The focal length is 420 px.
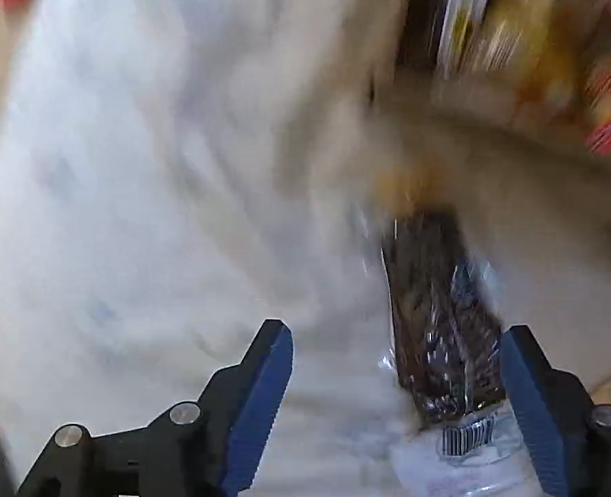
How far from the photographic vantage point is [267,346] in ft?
0.338

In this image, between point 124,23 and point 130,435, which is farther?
point 124,23

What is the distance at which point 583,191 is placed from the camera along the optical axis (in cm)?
17.0

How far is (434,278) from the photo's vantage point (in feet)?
0.551

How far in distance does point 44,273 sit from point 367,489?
174mm

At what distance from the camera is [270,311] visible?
169 millimetres

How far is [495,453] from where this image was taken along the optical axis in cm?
15.5

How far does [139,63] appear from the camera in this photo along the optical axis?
0.185m

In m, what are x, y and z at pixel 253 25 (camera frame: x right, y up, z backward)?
(-0.030, 0.109, -0.191)

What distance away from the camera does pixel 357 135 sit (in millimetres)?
176

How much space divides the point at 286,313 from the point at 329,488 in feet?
0.250

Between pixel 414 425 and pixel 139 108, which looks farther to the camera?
pixel 139 108

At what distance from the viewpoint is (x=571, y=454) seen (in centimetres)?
5.8

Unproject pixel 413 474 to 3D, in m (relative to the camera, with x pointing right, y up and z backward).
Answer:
(0.041, -0.096, -0.156)

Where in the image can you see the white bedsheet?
(152, 196)

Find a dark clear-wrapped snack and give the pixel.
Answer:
(437, 326)

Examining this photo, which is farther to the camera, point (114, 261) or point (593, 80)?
point (114, 261)

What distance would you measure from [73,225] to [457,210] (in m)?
0.175
